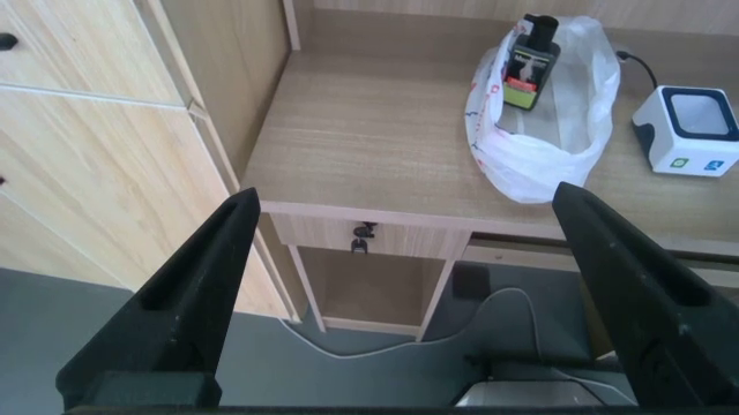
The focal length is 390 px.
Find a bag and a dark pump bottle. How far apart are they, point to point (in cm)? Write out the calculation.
Bag: at (539, 156), depth ≈ 44.2 cm
Dark pump bottle: at (535, 52), depth ≈ 53.2 cm
Offset across the image ≈ 16.3 cm
Depth offset = 53.2 - 44.2 = 9.0 cm
Straight-line distance = √(offset across the image² + depth offset²) = √(16.3² + 9.0²) = 18.6 cm
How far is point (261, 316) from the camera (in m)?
1.16
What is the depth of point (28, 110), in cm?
48.8
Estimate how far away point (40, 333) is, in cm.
115.7
